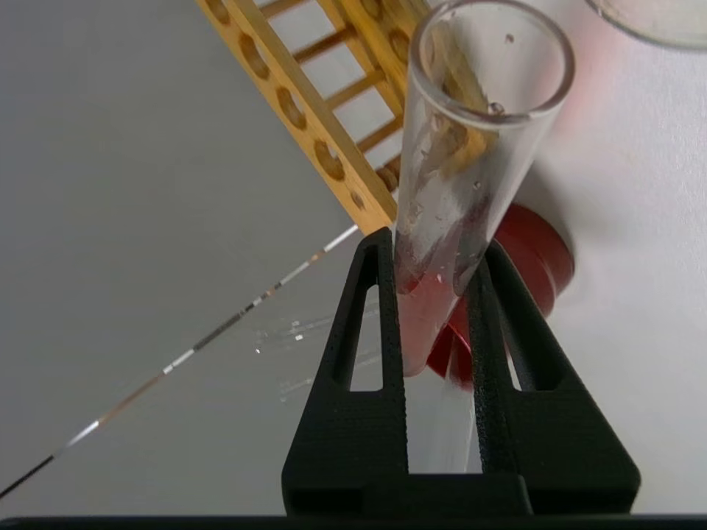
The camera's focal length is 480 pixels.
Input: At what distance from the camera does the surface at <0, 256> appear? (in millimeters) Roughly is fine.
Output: 375
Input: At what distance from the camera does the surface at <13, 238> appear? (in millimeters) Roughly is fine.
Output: 378
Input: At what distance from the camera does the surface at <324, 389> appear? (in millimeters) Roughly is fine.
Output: 85
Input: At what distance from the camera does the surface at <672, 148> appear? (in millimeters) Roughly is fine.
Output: 182
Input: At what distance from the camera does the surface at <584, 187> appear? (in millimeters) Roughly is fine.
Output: 231
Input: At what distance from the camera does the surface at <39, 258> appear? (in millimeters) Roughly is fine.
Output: 382
